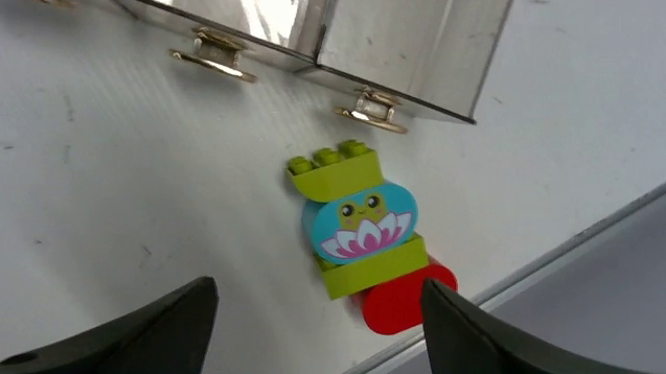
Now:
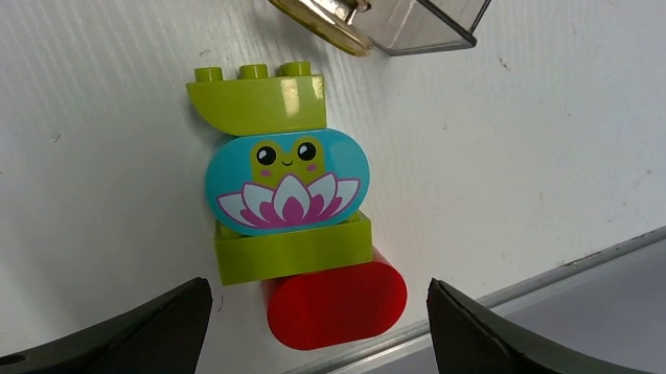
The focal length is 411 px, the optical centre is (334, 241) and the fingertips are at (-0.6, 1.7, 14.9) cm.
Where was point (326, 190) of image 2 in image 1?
[390, 223]
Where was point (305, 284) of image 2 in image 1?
[385, 289]
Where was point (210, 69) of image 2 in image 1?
[298, 159]
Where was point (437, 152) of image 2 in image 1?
[461, 174]
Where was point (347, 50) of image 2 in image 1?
[388, 129]
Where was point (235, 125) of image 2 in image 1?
[326, 196]
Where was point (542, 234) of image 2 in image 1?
[552, 215]
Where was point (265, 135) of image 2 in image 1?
[345, 197]
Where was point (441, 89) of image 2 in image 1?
[456, 130]
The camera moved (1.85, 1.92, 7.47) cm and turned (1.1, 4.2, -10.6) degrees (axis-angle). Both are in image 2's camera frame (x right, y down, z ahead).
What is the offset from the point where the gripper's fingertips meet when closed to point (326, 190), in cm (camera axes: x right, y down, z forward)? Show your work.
Match in image 1: (390, 223)
Lens distortion: small
Without the rotation = (390, 223) rotated by (-1.1, -4.2, 10.6) degrees = (361, 239)
Parallax in y = 239 − 190 = 49 px
Pixels from centre = 239 − 241 = -2 px
Depth = (focal length × move down − pixels from centre × move ahead) / parallax = (411 × 1.92 − (-2) × 7.47) / 49 = (789.12 − (-14.94)) / 49 = 804.06 / 49 = 16.4 cm
Right of the camera = (x − centre x) × depth / focal length = (326 − 334) × 16.4 / 411 = -0.3 cm
Down from the camera = (y − centre y) × depth / focal length = (190 − 241) × 16.4 / 411 = -2.0 cm
Offset = (right, down, depth) − fingertips = (-0.3, -2.0, 16.4) − (-0.6, 1.7, 14.9) = (0.3, -3.7, 1.5) cm
Between the fingers? no
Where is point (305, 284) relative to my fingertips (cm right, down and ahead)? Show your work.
Match in image 1: (385, 289)
Lens distortion: small
Without the rotation = (385, 289) rotated by (-1.1, -4.2, 10.6) degrees = (345, 302)
Parallax in x = 345 − 305 = 40 px
Pixels from centre = 345 − 334 = 11 px
Depth = (focal length × move right − pixels from centre × move ahead) / parallax = (411 × 1.85 − 11 × 7.47) / 40 = (760.35 − 82.17) / 40 = 678.18 / 40 = 17.0 cm
Right of the camera = (x − centre x) × depth / focal length = (305 − 334) × 17.0 / 411 = -1.2 cm
Down from the camera = (y − centre y) × depth / focal length = (284 − 241) × 17.0 / 411 = 1.8 cm
Offset = (right, down, depth) − fingertips = (-1.2, 1.8, 17.0) − (-0.6, 1.7, 14.9) = (-0.6, 0.1, 2.1) cm
Between the fingers? maybe
